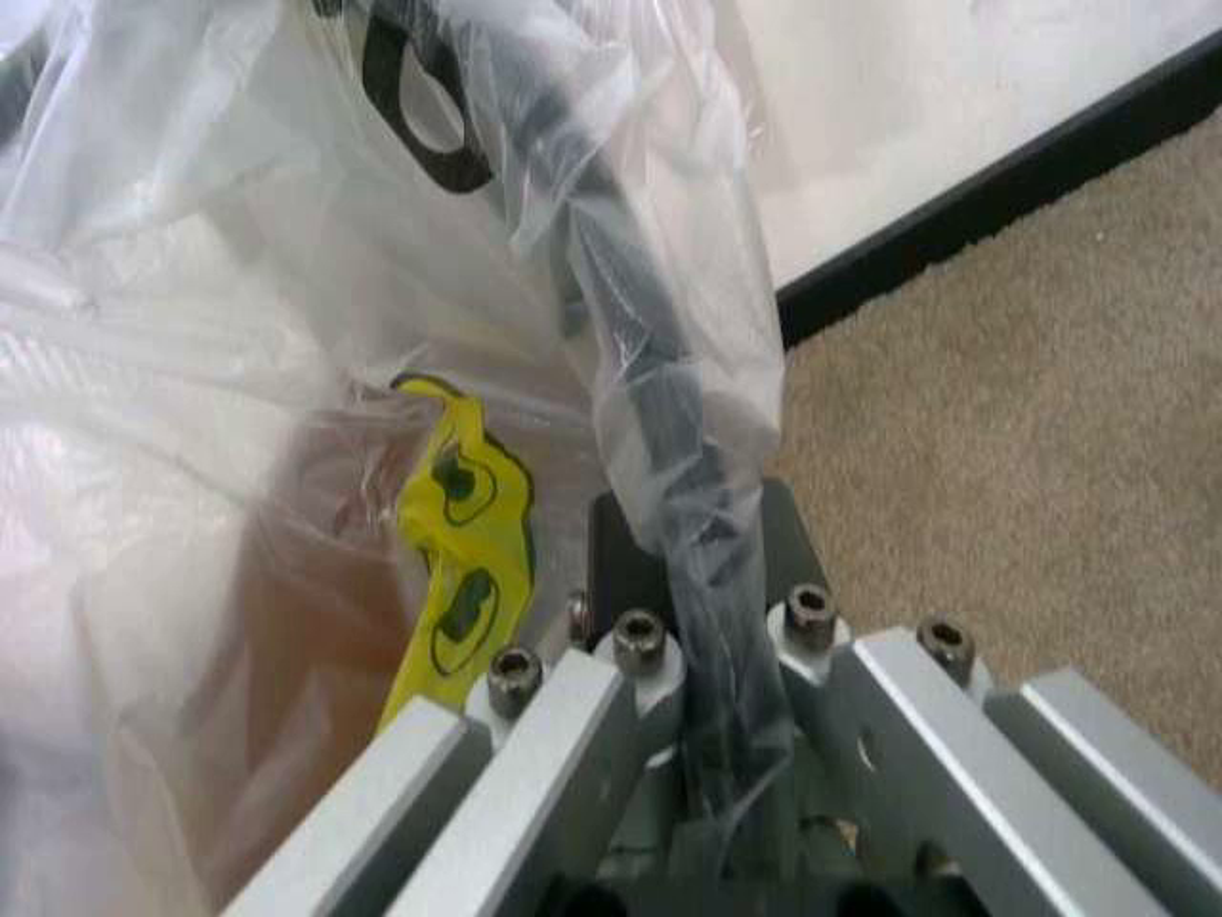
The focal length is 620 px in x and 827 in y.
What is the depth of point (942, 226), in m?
0.499
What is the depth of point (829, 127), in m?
0.447
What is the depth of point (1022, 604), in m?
0.393
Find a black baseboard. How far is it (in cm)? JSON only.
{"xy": [1177, 94], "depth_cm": 45.6}
